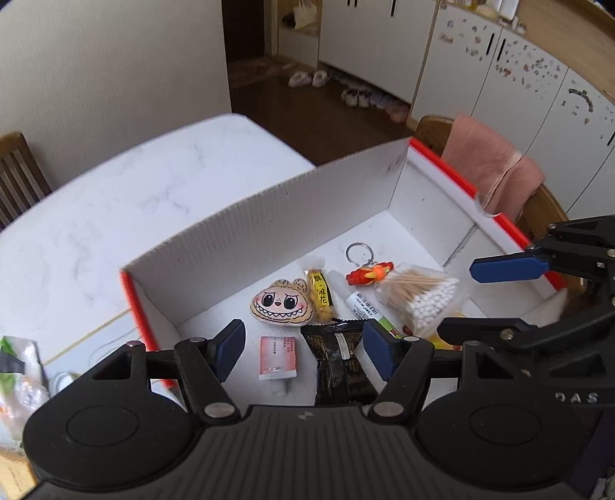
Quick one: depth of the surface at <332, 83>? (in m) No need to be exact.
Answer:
approx. 2.11 m
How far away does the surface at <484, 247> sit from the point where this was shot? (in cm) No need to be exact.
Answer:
approx. 23 cm
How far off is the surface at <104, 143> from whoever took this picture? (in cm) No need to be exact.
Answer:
approx. 86 cm
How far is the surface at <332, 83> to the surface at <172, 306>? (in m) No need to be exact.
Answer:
approx. 2.44 m
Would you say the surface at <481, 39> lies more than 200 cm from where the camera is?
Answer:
nope
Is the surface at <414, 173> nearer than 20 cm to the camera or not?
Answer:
nope
